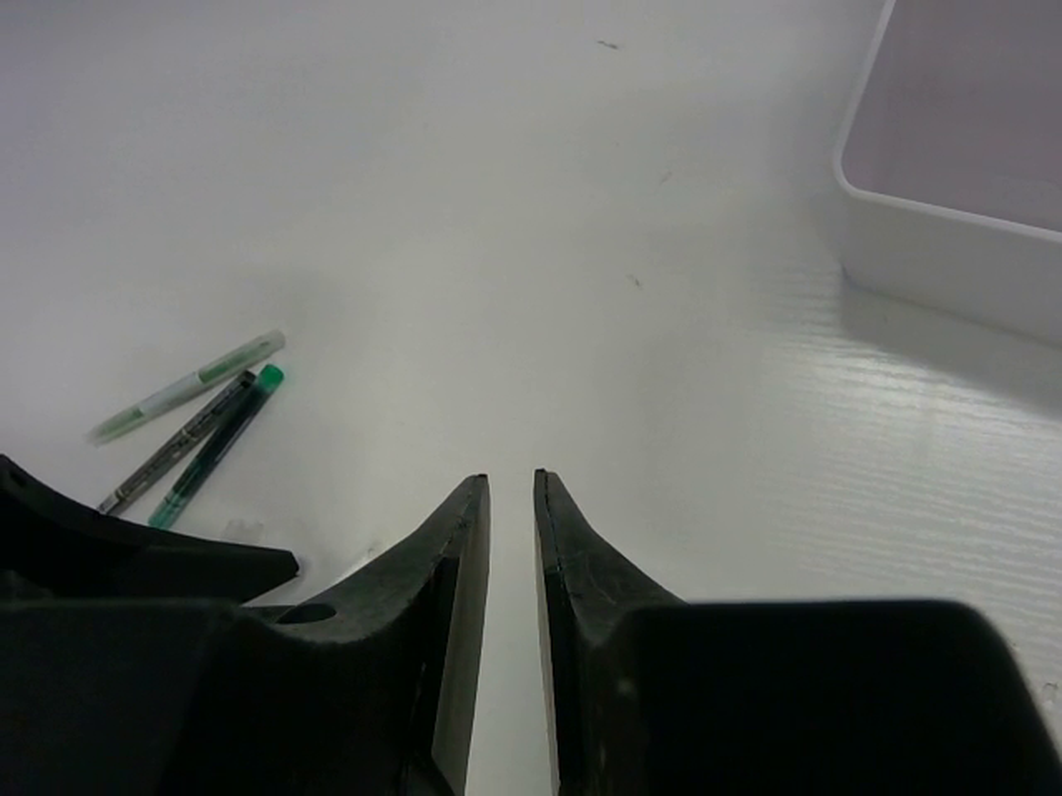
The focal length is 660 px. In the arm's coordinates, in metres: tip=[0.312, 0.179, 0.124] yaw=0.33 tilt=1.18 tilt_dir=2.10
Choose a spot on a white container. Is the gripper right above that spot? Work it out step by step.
White container: at (949, 153)
Going straight down, the gripper lands at: (642, 519)
Offset right in the image ≈ 0.110 m
Offset up in the image ≈ 0.106 m
Image right, in the arm's axes = (cos(yaw), sin(yaw)) = (cos(0.33), sin(0.33)) = (0.946, 0.324)
Image up, in the arm's axes = (-sin(yaw), cos(yaw)) = (-0.324, 0.946)
Move = offset right × image right + offset up × image up = 0.110 × (0.946, 0.324) + 0.106 × (-0.324, 0.946) = (0.070, 0.136) m
Target = tip + move = (0.312, 0.179) + (0.070, 0.136) = (0.382, 0.315) m
Distance to move = √(0.070² + 0.136²) = 0.153 m
Lined up (within 0.02 m)? 0.153 ≥ 0.02, so no
